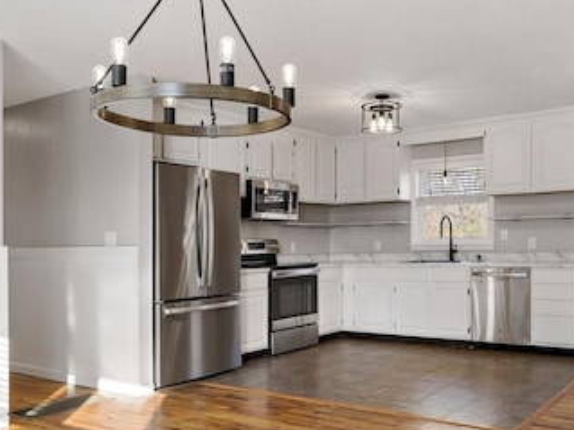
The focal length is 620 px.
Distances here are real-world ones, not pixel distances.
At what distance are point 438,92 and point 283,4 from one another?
7.35 feet

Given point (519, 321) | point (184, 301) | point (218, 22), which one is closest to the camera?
point (218, 22)

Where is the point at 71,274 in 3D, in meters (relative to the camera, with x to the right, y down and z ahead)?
(-1.71, 0.49, 5.13)

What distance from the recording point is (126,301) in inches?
187

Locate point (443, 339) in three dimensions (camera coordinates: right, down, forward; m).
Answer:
(1.65, 1.31, 6.31)

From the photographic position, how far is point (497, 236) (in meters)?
6.55

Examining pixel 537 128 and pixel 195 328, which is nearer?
pixel 195 328

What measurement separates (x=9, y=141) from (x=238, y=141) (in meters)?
2.00

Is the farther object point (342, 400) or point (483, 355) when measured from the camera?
point (483, 355)

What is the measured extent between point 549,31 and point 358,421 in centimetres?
266

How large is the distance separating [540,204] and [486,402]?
297cm

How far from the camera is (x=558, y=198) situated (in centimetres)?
614

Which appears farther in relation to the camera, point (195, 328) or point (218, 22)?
point (195, 328)

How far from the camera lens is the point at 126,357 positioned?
4706mm

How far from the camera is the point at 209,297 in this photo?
16.8ft

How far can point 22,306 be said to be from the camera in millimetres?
5503

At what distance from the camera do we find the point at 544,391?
4.21 meters

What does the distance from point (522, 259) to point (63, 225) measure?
439 cm

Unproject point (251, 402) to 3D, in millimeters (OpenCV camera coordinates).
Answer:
(-237, 1282, 4203)

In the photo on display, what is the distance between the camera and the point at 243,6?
11.4 ft

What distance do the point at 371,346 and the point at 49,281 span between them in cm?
315

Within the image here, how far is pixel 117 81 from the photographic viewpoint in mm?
2214

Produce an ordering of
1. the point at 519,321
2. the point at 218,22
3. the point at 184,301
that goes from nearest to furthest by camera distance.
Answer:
the point at 218,22 → the point at 184,301 → the point at 519,321
